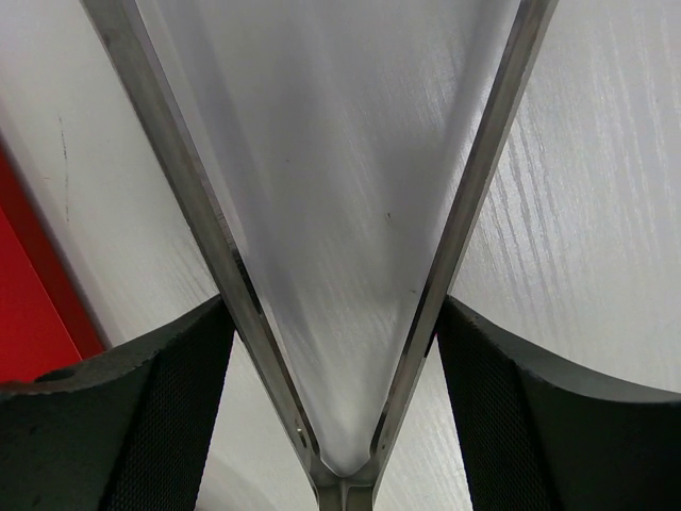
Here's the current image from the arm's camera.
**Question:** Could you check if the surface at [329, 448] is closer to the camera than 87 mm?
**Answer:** no

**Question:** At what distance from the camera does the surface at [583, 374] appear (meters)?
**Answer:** 0.081 m

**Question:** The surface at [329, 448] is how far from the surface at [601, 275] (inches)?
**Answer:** 5.1 in

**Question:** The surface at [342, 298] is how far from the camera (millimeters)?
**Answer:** 152 mm

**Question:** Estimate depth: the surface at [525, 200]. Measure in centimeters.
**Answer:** 13.5 cm

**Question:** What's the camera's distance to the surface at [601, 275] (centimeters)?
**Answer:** 14.3 cm

